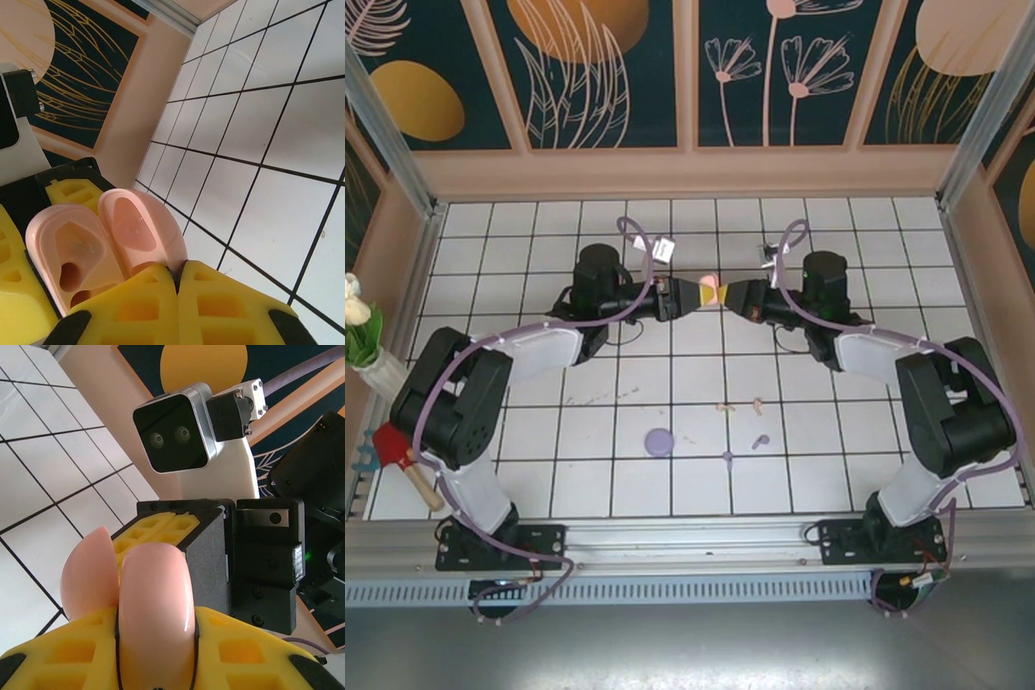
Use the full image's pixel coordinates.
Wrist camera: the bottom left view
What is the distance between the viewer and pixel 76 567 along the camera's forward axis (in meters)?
0.089

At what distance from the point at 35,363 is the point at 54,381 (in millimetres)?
43

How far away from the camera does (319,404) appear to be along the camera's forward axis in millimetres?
574

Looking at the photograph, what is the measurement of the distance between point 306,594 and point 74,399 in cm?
53.6

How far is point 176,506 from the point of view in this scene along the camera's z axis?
0.174 metres

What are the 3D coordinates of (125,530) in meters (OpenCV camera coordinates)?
(-0.025, 0.007, 0.148)

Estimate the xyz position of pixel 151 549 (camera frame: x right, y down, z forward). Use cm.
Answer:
(-0.6, 0.9, 8.0)

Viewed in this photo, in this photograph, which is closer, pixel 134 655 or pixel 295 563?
pixel 134 655

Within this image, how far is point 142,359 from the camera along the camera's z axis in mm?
610

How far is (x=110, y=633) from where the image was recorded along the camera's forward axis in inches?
3.00

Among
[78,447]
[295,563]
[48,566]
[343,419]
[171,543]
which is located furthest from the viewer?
[78,447]

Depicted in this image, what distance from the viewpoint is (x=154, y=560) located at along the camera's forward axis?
0.076 m

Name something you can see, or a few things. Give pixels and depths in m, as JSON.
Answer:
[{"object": "lid", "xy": [87, 574], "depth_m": 0.087}]

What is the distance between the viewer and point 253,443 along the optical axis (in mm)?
623

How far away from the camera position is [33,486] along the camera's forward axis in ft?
1.121

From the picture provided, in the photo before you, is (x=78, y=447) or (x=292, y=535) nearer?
(x=292, y=535)

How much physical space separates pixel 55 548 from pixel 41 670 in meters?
0.281
